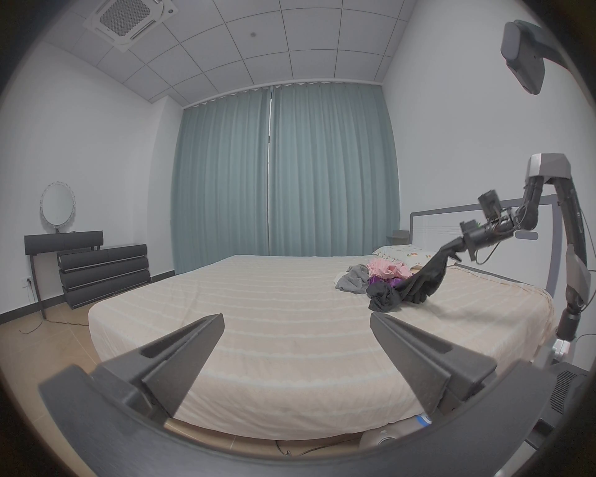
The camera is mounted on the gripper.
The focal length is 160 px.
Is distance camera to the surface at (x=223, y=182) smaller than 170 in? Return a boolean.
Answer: true
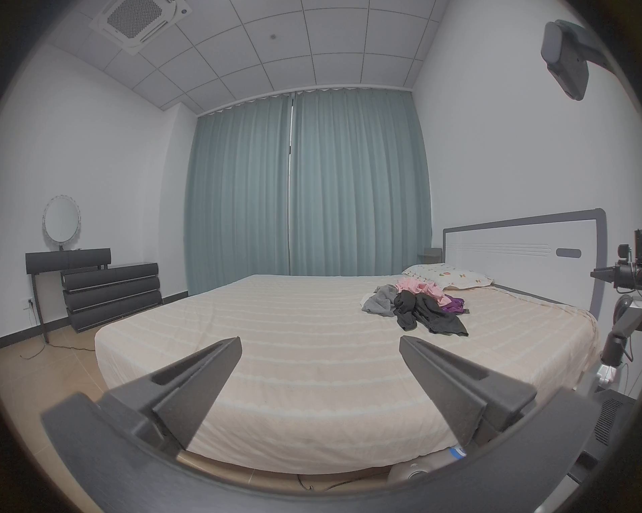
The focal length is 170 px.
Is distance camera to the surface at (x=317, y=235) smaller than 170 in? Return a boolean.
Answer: true
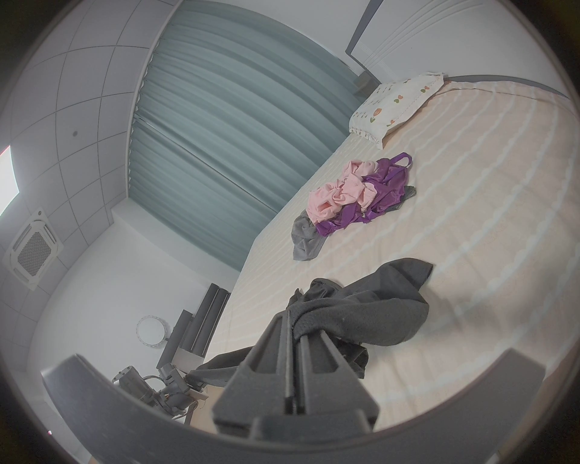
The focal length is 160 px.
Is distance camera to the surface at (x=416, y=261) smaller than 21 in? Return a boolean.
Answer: true
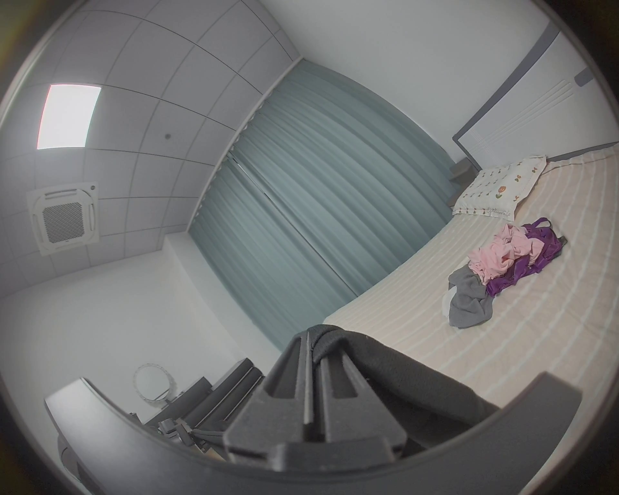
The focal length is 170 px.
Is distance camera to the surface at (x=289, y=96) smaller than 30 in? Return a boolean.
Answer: false
